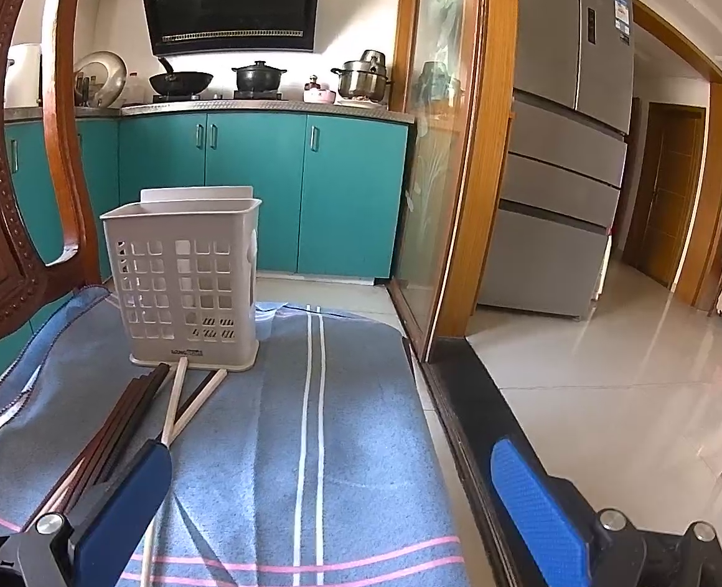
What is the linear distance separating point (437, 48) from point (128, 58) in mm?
1550

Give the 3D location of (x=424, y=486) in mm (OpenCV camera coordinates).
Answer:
(42, 119, 214)

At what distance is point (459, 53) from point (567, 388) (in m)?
1.140

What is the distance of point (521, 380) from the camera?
116.5 centimetres

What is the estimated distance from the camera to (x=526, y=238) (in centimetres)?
147.5

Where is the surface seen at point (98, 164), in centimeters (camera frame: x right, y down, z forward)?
(-101.9, -54.6, 119.7)

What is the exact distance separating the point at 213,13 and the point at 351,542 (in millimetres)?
2054

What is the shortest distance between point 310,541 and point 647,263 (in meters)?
4.133

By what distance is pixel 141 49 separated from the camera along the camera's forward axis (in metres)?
1.465

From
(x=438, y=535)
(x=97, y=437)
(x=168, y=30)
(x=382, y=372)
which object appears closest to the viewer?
(x=438, y=535)

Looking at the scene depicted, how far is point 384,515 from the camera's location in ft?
0.653

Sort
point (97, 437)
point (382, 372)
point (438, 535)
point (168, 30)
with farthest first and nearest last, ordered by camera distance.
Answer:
point (168, 30), point (382, 372), point (97, 437), point (438, 535)

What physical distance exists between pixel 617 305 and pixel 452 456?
1.953m

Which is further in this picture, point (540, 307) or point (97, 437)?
point (540, 307)

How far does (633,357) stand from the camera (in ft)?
4.723

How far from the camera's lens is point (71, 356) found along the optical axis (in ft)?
0.986

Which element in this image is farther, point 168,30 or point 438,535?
point 168,30

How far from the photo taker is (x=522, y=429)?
945 millimetres

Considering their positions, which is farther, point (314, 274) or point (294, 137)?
point (314, 274)

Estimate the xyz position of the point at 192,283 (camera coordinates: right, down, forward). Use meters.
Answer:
(-0.142, -0.011, 0.304)

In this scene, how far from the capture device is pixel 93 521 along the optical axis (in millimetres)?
54

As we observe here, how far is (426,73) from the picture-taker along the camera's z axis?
4.297ft

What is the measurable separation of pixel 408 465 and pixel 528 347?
1316 millimetres
